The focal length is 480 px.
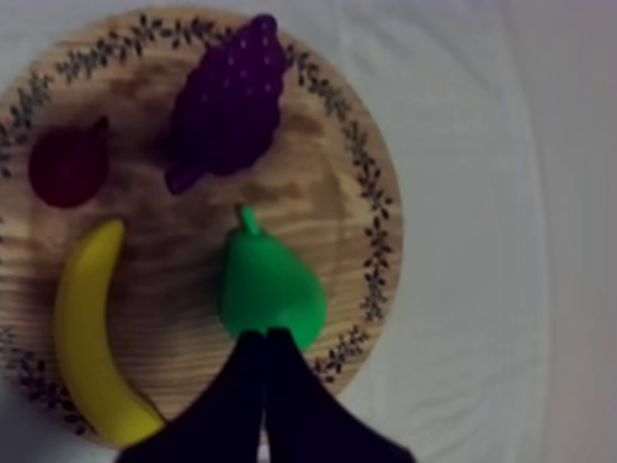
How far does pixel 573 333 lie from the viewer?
435mm

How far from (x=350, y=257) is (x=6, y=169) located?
0.765 feet

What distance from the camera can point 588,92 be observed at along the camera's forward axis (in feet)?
1.261

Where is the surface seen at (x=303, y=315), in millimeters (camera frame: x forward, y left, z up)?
(264, 3, -47)

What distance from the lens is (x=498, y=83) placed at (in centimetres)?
41.4

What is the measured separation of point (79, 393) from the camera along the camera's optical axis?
22.7cm

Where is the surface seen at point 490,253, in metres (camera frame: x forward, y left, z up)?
(0.408, -0.164, -0.019)

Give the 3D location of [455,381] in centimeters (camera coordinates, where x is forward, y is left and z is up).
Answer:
(39.4, -13.0, -13.1)

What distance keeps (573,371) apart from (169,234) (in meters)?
0.422

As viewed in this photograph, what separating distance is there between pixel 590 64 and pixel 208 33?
0.343 meters

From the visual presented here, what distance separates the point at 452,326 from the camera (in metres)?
0.390

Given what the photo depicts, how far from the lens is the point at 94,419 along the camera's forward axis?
0.231 meters

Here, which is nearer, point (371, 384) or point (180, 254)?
point (180, 254)

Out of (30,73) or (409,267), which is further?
(409,267)

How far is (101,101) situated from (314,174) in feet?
0.491

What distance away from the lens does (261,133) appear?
0.889 feet

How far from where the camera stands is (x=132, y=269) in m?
0.277

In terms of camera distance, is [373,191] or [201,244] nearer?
[201,244]

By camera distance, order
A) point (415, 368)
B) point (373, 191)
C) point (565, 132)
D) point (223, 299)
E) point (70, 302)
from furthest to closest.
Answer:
point (565, 132)
point (415, 368)
point (373, 191)
point (223, 299)
point (70, 302)

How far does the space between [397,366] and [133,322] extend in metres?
0.205

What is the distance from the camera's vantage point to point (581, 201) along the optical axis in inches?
16.20

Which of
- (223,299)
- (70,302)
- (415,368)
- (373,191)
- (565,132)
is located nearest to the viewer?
(70,302)

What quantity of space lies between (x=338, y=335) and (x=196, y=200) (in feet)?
0.437
